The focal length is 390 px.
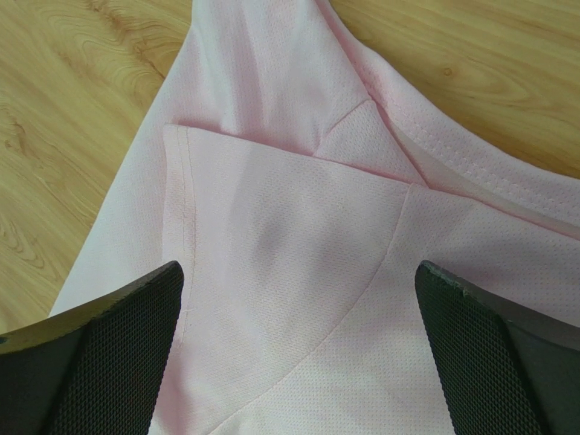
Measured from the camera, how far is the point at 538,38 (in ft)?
0.418

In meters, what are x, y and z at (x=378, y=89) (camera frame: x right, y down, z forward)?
(0.036, -0.052, 0.157)

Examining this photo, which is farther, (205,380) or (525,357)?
(205,380)

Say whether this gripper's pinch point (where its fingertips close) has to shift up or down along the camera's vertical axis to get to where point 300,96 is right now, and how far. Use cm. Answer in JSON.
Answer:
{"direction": "up", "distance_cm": 6.9}

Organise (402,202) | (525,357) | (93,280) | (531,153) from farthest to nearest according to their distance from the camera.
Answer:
(93,280), (402,202), (531,153), (525,357)

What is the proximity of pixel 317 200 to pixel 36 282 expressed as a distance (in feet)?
0.846

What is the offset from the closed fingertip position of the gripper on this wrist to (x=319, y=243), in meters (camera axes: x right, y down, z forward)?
(0.009, -0.005, 0.023)

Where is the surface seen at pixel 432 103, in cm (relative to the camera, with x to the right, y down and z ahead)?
(5.5, -4.4, 14.7)

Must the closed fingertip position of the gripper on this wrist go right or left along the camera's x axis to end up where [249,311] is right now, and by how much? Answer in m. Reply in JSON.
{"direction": "left", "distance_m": 0.025}

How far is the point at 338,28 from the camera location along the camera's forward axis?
0.530ft

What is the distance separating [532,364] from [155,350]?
9.9cm

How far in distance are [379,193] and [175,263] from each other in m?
0.085

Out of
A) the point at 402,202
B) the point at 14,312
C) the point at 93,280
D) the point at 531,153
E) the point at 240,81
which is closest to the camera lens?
the point at 531,153

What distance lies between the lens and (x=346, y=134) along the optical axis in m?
0.163

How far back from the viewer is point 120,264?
0.241 metres

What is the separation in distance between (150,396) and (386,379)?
98 millimetres

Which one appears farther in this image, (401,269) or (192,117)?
(192,117)

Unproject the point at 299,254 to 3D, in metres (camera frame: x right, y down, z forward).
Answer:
(0.005, 0.017, 0.177)

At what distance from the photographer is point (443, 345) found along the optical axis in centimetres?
11.7

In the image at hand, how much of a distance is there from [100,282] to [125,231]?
4.4 centimetres

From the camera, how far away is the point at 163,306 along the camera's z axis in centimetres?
12.5

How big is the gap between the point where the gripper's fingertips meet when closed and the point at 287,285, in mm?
36

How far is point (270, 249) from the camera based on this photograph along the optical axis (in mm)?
185

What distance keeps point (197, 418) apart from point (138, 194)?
134 mm

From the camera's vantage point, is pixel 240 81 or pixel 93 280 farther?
pixel 93 280

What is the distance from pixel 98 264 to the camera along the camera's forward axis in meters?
0.251

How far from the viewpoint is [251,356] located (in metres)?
0.196
